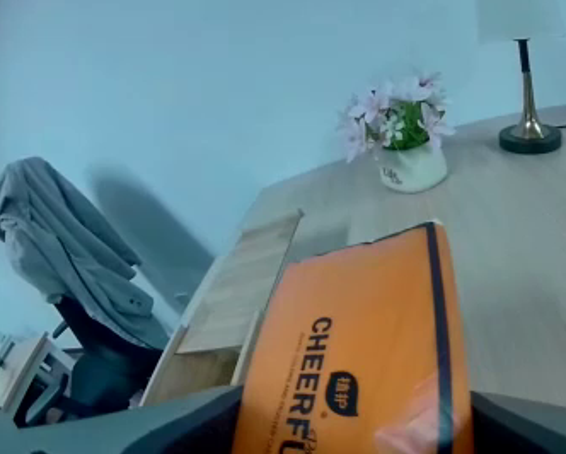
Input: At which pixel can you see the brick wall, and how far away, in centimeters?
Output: no brick wall in view
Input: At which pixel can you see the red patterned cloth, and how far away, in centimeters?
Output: not in frame
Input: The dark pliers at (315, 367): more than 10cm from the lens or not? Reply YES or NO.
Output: not in this picture
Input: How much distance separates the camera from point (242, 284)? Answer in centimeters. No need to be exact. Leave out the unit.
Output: 30
